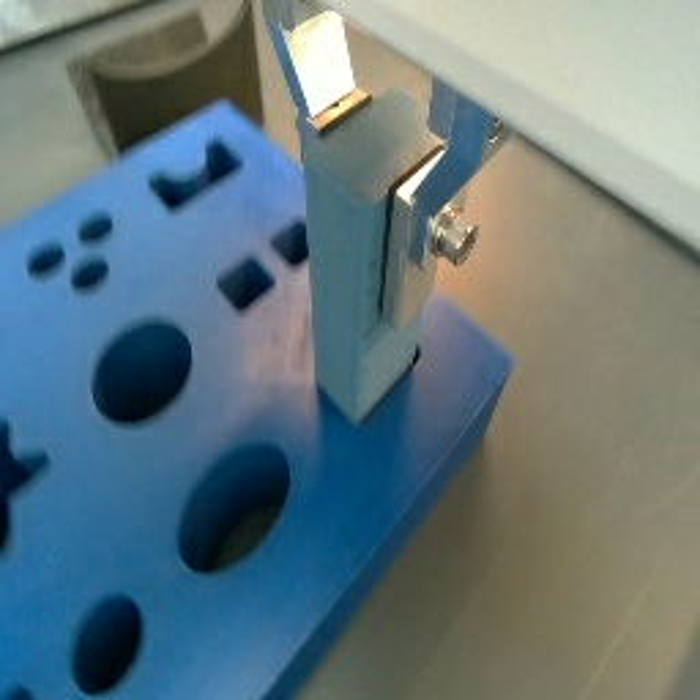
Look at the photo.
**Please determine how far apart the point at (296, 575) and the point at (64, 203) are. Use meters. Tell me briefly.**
Somewhere around 0.204 m.

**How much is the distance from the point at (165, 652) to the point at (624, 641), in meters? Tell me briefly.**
Straight line: 0.185 m.

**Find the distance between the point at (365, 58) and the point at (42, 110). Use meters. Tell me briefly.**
Approximately 0.294 m.

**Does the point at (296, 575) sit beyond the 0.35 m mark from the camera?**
No

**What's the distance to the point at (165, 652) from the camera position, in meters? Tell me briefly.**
0.134 m from the camera.

